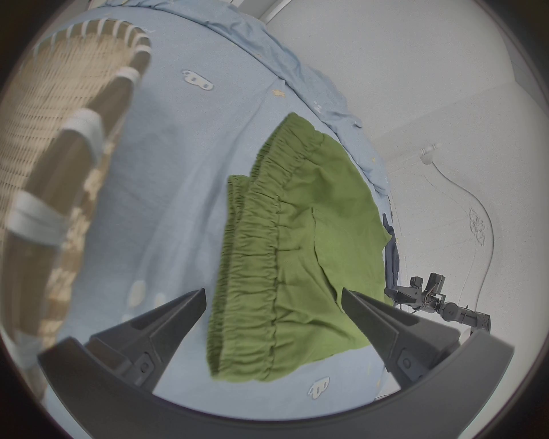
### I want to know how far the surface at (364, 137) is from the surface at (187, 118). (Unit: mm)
Roughly 744 mm in a straight line.

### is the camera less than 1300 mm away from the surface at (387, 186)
yes

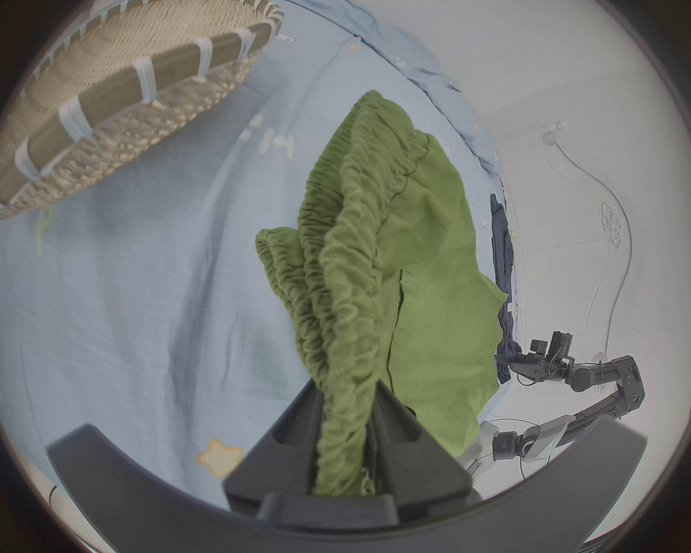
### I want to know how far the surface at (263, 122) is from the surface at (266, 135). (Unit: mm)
Roughly 14 mm in a straight line.

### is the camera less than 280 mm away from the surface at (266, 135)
yes

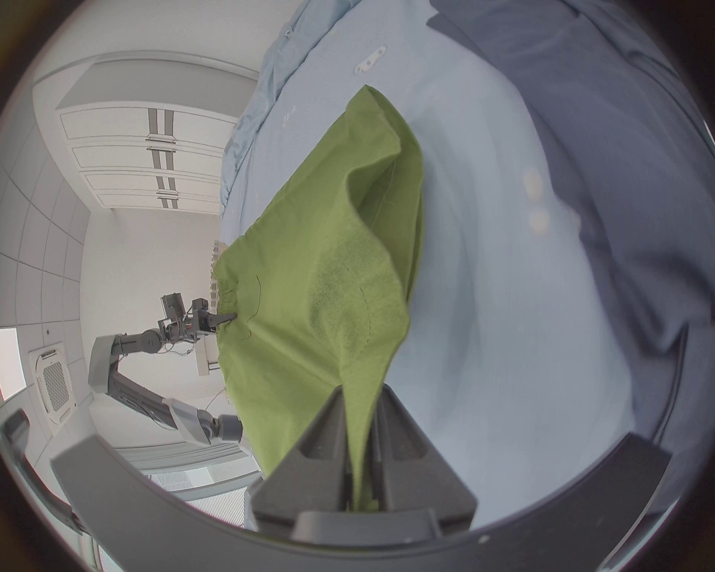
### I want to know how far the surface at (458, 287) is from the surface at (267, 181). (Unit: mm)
Roughly 411 mm in a straight line.

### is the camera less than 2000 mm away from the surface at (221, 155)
yes

